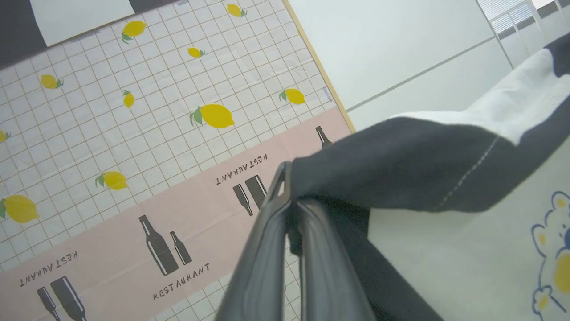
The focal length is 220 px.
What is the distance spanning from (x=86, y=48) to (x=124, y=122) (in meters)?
0.243

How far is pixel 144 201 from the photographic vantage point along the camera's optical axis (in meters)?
0.612

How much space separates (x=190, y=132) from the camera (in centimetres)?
68.2

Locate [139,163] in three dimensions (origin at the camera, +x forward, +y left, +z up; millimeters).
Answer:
(631, 419, -31)

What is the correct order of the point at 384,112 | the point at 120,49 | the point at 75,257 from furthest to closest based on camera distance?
1. the point at 384,112
2. the point at 120,49
3. the point at 75,257

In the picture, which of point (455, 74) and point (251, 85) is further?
point (455, 74)

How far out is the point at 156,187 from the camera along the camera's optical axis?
24.64 inches

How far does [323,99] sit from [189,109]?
1.443 ft

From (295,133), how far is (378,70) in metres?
0.522

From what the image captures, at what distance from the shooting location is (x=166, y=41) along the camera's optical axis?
679 millimetres

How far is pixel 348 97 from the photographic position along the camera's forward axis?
91.7cm

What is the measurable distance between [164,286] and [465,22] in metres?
1.669

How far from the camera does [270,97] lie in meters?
0.728

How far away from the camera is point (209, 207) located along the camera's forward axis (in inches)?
25.15

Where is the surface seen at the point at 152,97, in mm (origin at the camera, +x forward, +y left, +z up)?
(665, 402, 170)

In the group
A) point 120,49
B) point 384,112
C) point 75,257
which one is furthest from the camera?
point 384,112

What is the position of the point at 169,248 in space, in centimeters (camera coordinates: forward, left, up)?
(59.9, 31.4, -26.6)

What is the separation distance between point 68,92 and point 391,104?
1143 millimetres

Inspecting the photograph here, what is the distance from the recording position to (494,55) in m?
1.063

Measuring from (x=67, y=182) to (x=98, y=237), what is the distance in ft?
0.583

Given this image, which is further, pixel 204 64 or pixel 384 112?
pixel 384 112

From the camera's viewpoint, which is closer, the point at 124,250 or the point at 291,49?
the point at 124,250

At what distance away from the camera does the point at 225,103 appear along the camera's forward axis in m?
0.703
